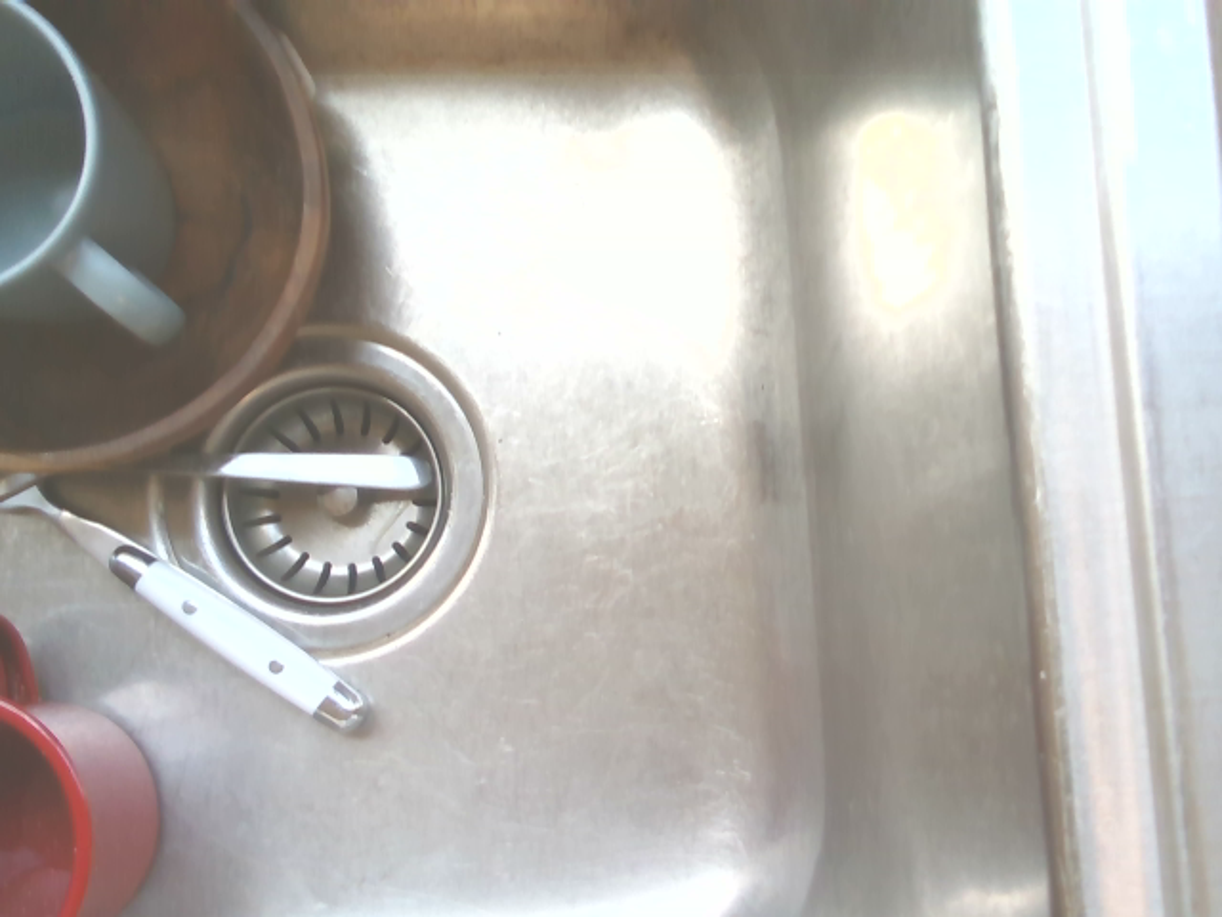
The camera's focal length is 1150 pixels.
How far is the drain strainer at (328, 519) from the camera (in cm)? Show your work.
Physical size ≈ 7.7 cm
Edge pixels: (308, 603), (361, 390)
Size in the image = sqrt((361 - 308)^2 + (603 - 390)^2) = 219 px
Depth = focal length * physical size / size in the image = 1150 * 7.7 / 219 = 40.4 cm
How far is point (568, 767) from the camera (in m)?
0.40
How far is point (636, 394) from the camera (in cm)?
41.1
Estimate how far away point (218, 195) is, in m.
0.40
